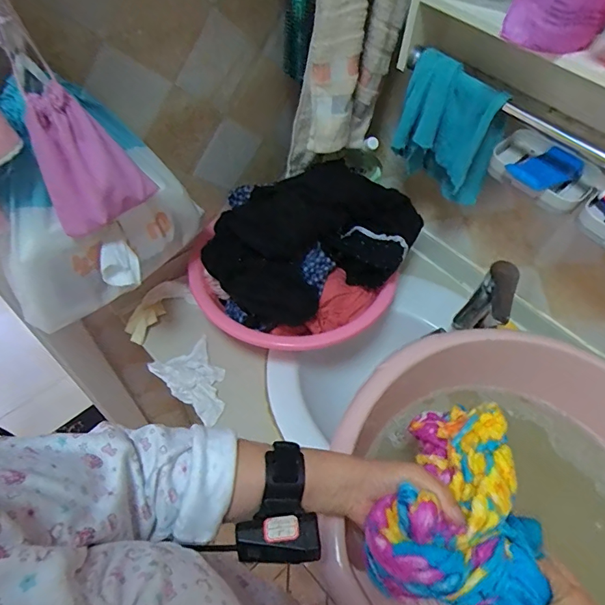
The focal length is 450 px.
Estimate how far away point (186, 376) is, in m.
0.70
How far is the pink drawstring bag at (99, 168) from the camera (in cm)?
45.7
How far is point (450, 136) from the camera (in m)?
0.61
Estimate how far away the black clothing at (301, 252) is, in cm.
70.6
